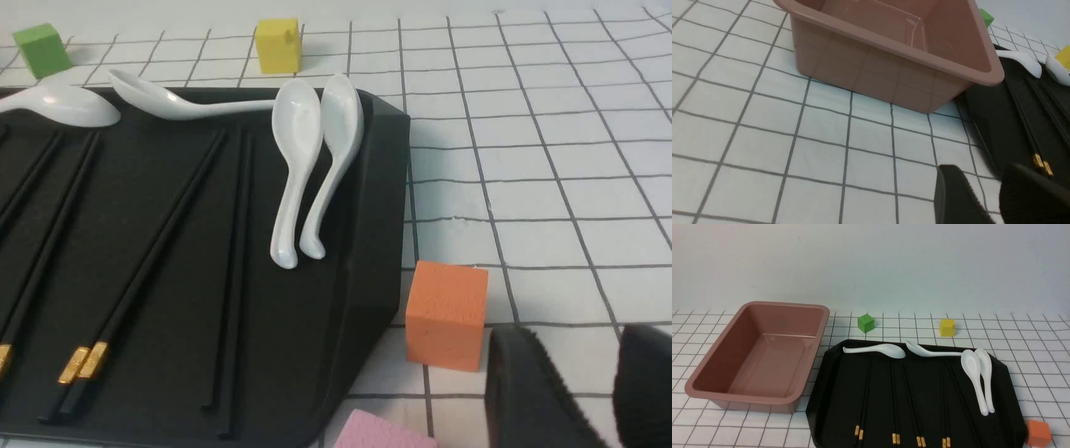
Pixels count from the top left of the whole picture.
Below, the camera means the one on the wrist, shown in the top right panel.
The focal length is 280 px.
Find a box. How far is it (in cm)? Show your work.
Location: (889, 72)
Opposite edges: (795, 56), (997, 56)
Size in pixels = 997 - 795 = 202 px
True size ≈ 20.5 cm
Depth = focal length × true size / size in pixels = 280 × 20.5 / 202 = 28.4 cm
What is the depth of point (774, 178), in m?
0.216
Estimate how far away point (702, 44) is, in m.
0.279
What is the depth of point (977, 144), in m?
0.330
